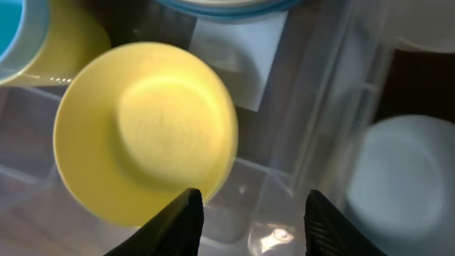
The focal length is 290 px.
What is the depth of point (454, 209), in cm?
23.1
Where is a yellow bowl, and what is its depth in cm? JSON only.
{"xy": [146, 122], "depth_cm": 20.3}
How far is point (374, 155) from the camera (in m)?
0.237
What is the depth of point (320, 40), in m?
0.242
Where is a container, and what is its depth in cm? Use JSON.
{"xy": [302, 131], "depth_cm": 23.9}
